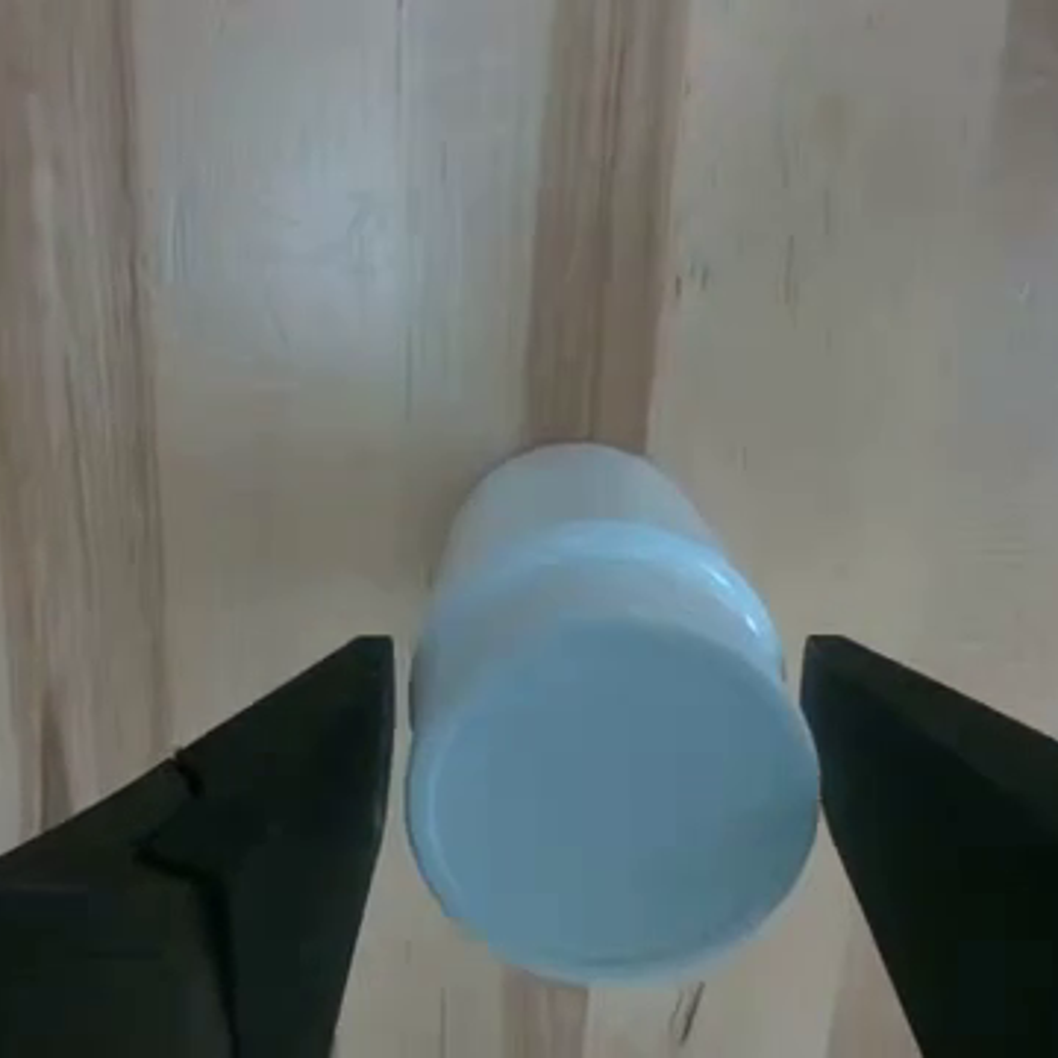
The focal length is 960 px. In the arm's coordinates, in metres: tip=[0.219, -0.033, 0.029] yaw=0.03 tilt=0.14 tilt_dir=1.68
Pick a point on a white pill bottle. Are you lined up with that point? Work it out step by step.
White pill bottle: pixel (606, 733)
Going straight down, the gripper lands at: (623, 693)
Error right in the image ≈ -0.004 m
Error up in the image ≈ 0.007 m, after correcting for the viewing angle (in raw pixels, the point is below the landing spot)
Image right, in the arm's axes = (cos(yaw), sin(yaw)) = (cos(0.03), sin(0.03)) = (1.000, 0.030)
Image up, in the arm's axes = (-sin(yaw), cos(yaw)) = (-0.030, 1.000)
Move = error right × image right + error up × image up = -0.004 × (1.000, 0.030) + 0.007 × (-0.030, 1.000) = (-0.004, 0.007) m
Target = tip + move = (0.219, -0.033) + (-0.004, 0.007) = (0.215, -0.026) m
Distance to move = √((-0.004)² + 0.007²) = 0.008 m
Lined up (within 0.02 m)? 0.008 < 0.02, so yes
